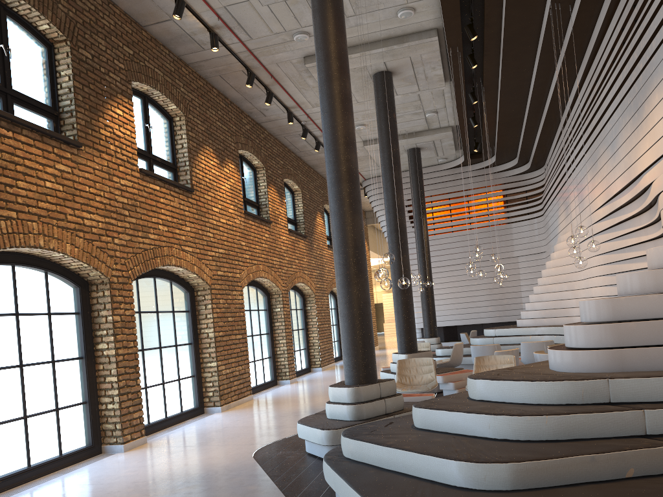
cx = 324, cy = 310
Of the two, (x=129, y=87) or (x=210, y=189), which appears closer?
(x=129, y=87)

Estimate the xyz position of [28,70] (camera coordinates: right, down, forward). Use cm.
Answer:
(-347, -280, 668)

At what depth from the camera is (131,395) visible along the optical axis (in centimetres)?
757

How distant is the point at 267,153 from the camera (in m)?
13.7

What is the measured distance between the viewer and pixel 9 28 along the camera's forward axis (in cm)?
645

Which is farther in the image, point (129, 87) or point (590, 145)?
point (590, 145)

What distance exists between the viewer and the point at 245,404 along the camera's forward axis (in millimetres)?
10867

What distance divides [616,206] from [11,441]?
8411 millimetres

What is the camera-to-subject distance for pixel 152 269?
8349 millimetres

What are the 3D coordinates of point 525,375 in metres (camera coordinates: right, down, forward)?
(1.50, 0.49, 4.26)

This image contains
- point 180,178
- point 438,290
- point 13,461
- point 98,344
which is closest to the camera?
point 13,461

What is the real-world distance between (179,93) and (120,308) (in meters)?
4.21

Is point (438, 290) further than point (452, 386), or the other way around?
point (438, 290)

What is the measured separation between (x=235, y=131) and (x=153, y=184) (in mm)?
3774

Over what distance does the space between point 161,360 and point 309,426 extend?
382 cm

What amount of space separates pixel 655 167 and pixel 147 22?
725 cm

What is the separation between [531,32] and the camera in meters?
9.17

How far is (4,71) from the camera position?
6296 millimetres

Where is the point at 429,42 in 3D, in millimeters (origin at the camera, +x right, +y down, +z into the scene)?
(1780, -4556, 9704)

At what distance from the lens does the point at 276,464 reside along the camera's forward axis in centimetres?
597

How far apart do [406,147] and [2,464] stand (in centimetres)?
1281

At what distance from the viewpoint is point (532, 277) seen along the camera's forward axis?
1727cm

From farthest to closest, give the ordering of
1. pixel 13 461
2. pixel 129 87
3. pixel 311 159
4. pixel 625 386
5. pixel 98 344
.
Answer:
pixel 311 159, pixel 129 87, pixel 98 344, pixel 13 461, pixel 625 386
